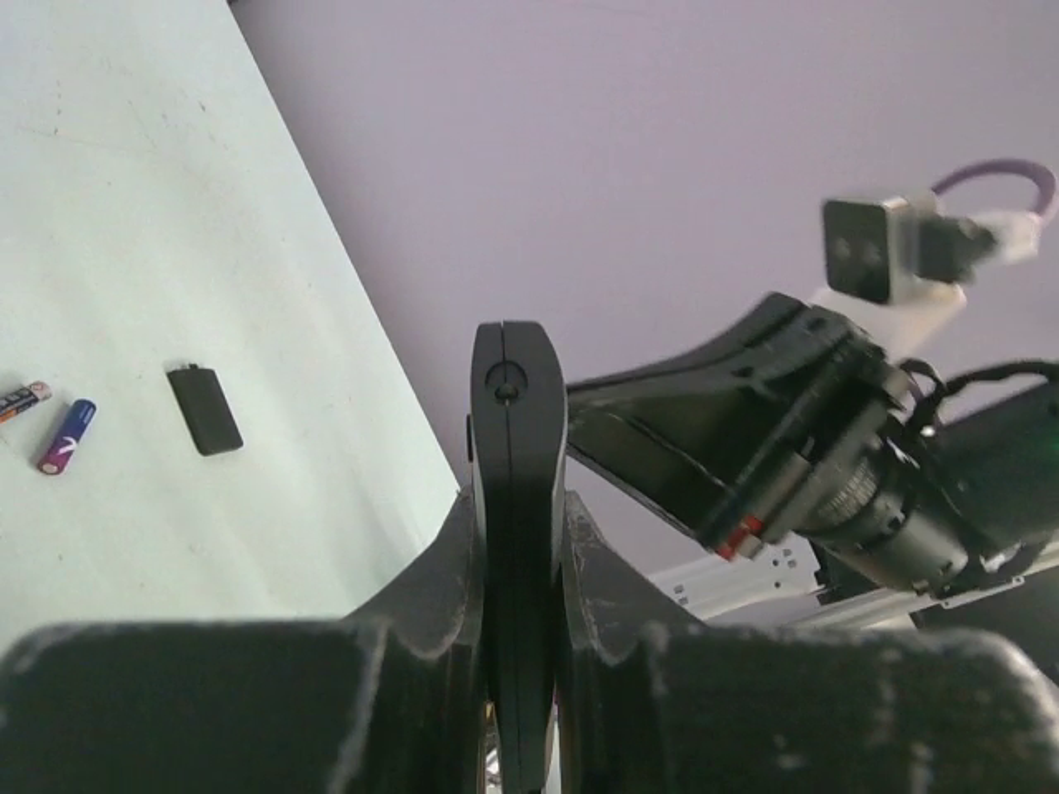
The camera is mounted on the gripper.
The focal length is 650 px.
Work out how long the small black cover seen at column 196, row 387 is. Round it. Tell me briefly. Best guess, 0.06 m.
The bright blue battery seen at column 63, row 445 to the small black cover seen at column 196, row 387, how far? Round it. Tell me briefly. It comes to 0.11 m.
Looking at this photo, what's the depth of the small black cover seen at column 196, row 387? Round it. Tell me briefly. It's 0.41 m away.
